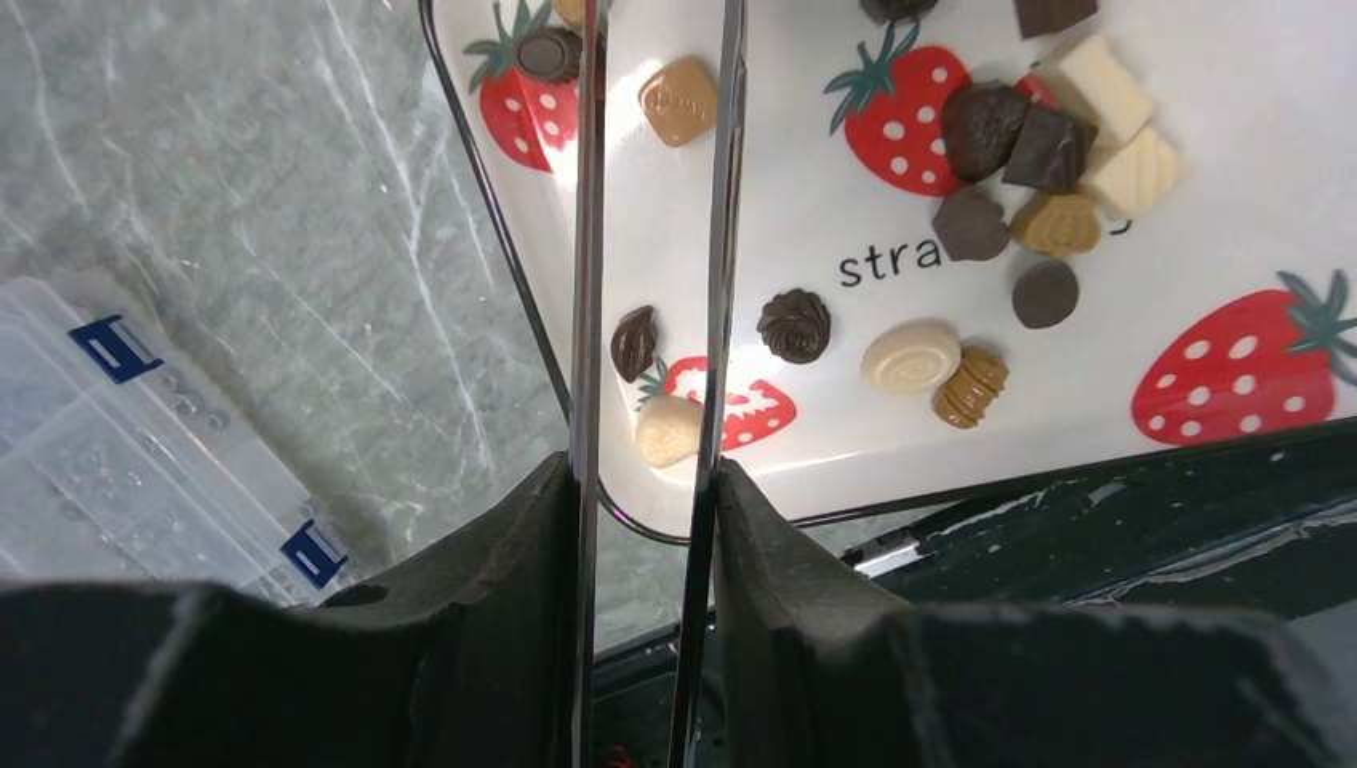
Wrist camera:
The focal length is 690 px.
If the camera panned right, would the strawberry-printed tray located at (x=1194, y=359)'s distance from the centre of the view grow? No.
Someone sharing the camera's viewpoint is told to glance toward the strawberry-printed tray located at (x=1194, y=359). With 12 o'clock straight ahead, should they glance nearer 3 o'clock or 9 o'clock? 3 o'clock.
